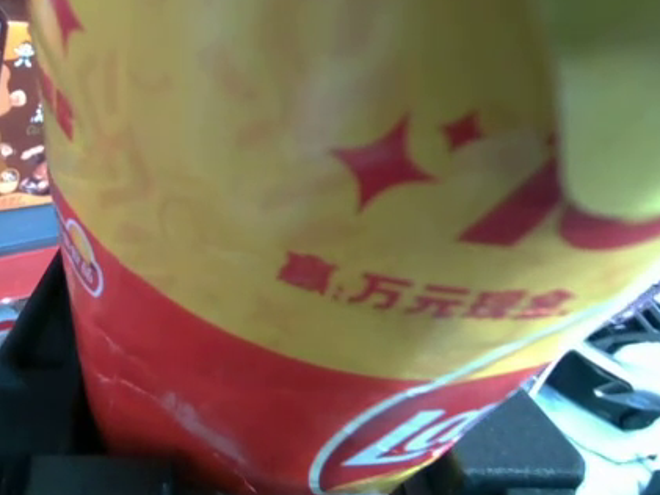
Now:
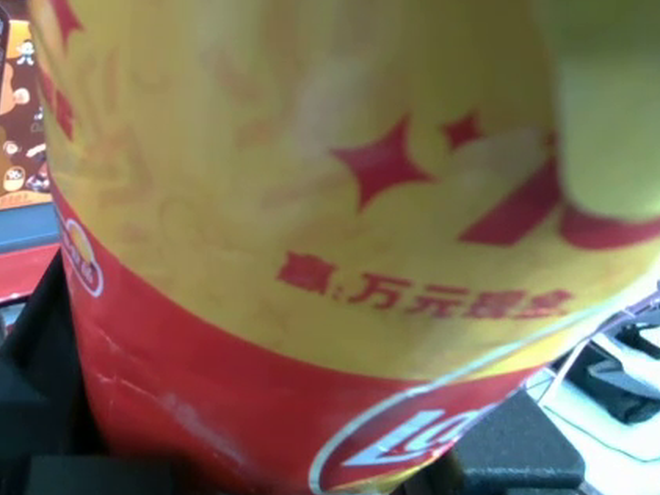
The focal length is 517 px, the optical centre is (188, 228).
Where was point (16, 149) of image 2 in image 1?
[11, 151]
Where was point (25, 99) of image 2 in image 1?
[22, 101]
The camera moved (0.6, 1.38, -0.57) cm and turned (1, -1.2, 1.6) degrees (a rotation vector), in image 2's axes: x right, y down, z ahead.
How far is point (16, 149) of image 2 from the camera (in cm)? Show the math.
In image 1: (11, 151)
Lens distortion: small
With the camera's turn undone = (11, 151) rotated by (-1, 1.2, -1.6) degrees = (21, 165)
Shift in y = 165 − 149 = 16 px
Pixels from centre = 165 − 228 = -63 px
Depth = (focal length × move down − pixels from centre × move ahead) / shift = (517 × 1.38 − (-63) × (-0.57)) / 16 = (713.46 − 35.91) / 16 = 677.55 / 16 = 42.3 cm
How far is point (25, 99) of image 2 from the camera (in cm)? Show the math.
In image 1: (22, 101)
Lens distortion: small
With the camera's turn undone = (22, 101) rotated by (-1, 1.2, -1.6) degrees = (31, 116)
Shift in y = 116 − 99 = 17 px
Pixels from centre = 116 − 228 = -112 px
Depth = (focal length × move down − pixels from centre × move ahead) / shift = (517 × 1.38 − (-112) × (-0.57)) / 17 = (713.46 − 63.84) / 17 = 649.62 / 17 = 38.2 cm
